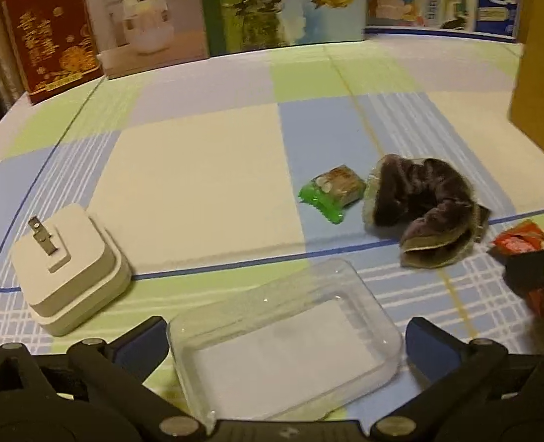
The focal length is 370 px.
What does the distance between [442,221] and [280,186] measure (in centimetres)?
11.0

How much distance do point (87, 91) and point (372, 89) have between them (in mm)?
339

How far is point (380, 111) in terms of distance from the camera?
0.31m

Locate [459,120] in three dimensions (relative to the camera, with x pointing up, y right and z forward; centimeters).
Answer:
(9.2, 16.8, 29.5)

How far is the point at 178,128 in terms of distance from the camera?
0.31 metres

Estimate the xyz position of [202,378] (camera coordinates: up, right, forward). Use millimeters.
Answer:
(-71, -32, 156)

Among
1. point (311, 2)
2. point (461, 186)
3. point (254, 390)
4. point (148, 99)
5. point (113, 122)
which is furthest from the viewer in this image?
point (311, 2)

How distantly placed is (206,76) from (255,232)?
248 millimetres

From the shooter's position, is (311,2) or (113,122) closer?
(113,122)

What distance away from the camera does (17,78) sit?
1127 millimetres

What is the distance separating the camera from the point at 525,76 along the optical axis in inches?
9.91

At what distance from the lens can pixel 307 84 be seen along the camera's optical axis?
354 mm

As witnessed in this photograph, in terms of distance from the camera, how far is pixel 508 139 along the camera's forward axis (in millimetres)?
272

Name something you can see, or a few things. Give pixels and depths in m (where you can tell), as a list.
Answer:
- white plug adapter [66, 265]: 0.175 m
- dark velvet scrunchie [422, 209]: 0.189 m
- green-wrapped candy [331, 193]: 0.219 m
- clear plastic box [285, 352]
- checked tablecloth [198, 174]: 0.263 m

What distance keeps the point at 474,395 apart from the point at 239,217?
7.05 inches

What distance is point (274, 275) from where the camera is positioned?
19.6 cm

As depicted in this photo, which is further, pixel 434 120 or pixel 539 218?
pixel 434 120

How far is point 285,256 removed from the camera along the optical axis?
20.4 centimetres
